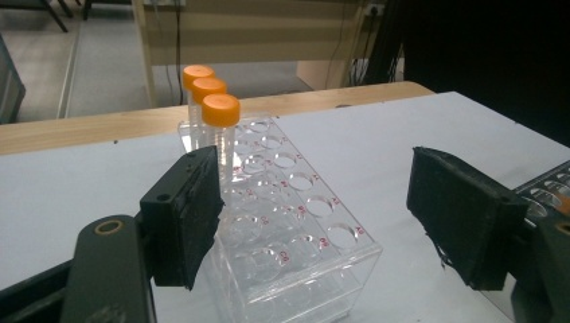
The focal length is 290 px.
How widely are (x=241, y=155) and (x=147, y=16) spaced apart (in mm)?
1330

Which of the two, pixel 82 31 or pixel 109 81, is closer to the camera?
pixel 109 81

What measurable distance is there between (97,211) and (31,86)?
209.9 centimetres

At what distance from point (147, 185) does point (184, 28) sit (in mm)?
1280

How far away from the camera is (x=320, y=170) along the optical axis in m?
0.32

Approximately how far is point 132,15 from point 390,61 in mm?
3172

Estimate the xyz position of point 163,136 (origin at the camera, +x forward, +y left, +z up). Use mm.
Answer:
(338, 140, 29)

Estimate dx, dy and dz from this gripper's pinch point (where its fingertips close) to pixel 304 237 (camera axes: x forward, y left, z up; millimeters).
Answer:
(49, -1, -40)

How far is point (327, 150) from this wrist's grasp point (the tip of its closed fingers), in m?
0.25

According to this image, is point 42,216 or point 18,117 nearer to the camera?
point 42,216

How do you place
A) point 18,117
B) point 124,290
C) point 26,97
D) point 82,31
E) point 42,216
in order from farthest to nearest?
point 82,31 → point 26,97 → point 18,117 → point 42,216 → point 124,290

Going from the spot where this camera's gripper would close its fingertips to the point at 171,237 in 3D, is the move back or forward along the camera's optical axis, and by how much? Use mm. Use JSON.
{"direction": "back", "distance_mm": 43}

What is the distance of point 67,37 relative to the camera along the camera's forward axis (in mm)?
2522

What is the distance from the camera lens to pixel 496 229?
68 mm

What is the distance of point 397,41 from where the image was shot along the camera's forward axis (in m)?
1.41

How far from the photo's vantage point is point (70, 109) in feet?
5.25

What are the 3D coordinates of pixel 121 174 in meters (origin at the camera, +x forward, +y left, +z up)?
(0.280, 0.157, -0.012)

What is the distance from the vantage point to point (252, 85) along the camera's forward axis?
2.15 metres

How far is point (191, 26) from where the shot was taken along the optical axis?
1340mm

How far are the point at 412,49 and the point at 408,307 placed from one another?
1.44 meters

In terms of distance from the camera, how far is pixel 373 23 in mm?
1703

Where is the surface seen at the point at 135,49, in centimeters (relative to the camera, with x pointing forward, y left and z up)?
(248.1, 127.7, 95.9)

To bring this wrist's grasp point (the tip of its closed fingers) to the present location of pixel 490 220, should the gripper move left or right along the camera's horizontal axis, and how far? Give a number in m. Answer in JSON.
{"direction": "right", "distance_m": 0.038}

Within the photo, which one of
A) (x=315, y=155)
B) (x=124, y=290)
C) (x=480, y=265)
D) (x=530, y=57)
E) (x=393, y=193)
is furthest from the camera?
(x=530, y=57)

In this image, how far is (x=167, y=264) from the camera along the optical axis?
7.1cm

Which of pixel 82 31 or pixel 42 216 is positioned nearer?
pixel 42 216

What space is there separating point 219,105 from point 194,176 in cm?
8.5
